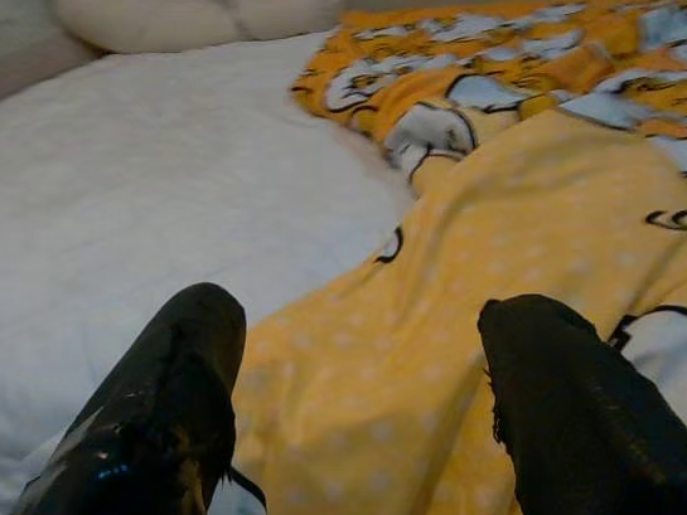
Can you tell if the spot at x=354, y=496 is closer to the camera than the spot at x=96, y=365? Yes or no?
yes
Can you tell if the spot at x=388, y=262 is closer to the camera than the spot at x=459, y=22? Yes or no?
yes
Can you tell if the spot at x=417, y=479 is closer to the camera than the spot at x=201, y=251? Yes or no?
yes
